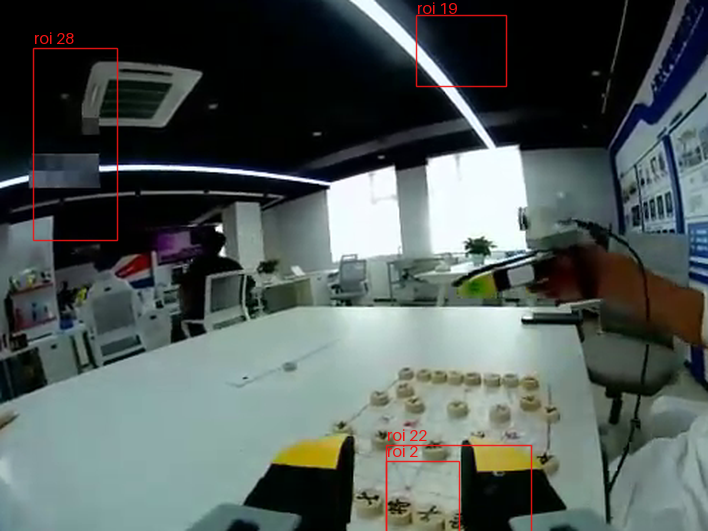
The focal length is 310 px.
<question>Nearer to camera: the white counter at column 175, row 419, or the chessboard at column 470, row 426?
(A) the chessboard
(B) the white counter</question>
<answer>A</answer>
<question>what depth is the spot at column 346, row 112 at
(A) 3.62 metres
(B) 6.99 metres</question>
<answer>A</answer>
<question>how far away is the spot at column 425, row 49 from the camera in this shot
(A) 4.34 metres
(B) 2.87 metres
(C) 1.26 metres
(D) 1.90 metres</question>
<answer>D</answer>
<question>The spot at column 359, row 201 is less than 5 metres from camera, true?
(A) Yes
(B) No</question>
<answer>B</answer>
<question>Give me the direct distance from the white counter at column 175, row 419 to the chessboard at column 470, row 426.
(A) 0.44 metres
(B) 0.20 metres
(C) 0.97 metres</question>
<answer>A</answer>
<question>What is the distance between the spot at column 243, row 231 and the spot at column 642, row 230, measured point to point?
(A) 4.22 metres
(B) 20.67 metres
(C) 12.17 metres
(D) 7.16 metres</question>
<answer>D</answer>
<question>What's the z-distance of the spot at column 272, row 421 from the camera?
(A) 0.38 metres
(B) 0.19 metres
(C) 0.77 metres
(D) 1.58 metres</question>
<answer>A</answer>
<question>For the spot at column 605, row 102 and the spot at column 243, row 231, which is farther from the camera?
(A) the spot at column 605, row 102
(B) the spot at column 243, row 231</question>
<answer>B</answer>
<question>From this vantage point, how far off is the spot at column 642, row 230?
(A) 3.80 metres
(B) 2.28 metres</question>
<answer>B</answer>
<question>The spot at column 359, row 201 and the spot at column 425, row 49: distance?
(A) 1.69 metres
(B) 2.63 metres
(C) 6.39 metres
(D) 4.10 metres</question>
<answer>D</answer>
